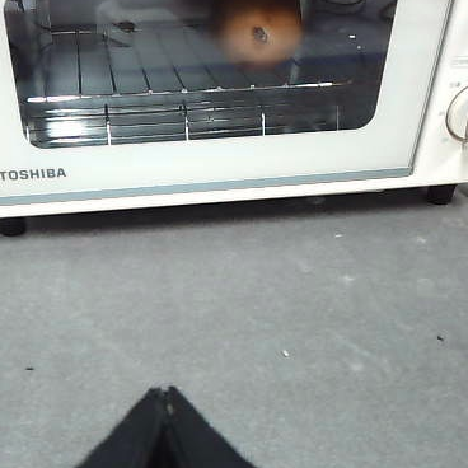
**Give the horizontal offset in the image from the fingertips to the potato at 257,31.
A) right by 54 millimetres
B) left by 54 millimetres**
A)

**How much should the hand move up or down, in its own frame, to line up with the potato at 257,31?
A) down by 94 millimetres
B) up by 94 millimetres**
B)

